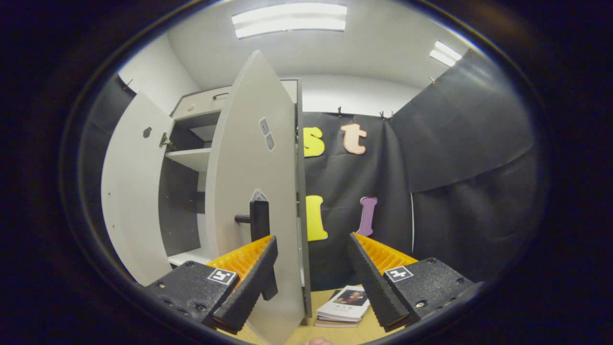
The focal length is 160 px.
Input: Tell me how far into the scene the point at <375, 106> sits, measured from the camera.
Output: About 48.2 in.
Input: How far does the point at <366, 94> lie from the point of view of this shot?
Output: About 51.0 in.
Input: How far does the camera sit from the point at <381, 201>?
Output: About 33.6 in.
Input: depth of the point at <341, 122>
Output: About 42.0 in.
